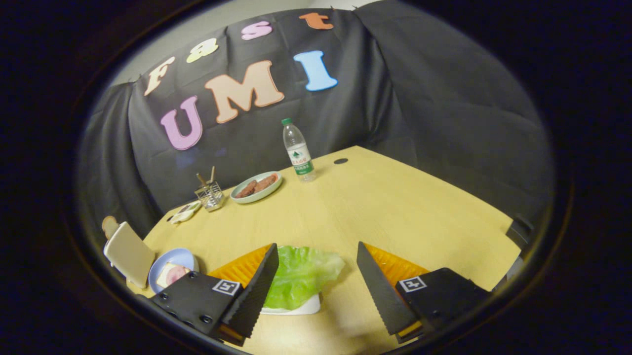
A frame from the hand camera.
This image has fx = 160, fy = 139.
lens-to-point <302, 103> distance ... 0.754 metres
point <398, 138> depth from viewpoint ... 0.871 metres
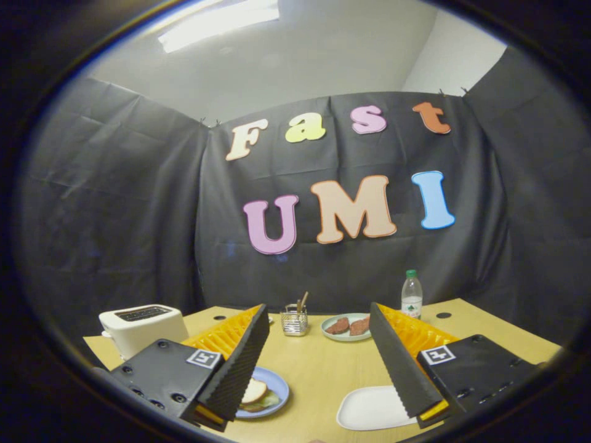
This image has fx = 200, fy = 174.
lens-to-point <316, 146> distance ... 1.060 metres
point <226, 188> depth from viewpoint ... 1.182 metres
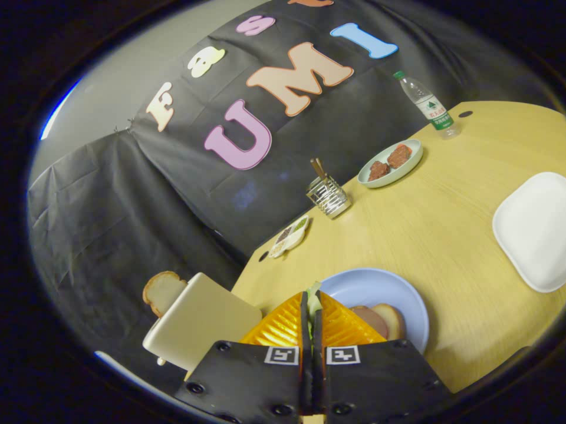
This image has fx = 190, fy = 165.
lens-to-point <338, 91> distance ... 0.617 metres
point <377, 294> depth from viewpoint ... 0.182 metres
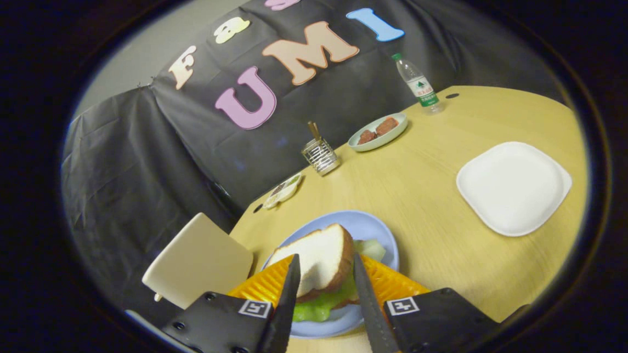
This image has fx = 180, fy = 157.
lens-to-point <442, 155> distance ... 0.256 metres
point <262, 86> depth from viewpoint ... 0.762 metres
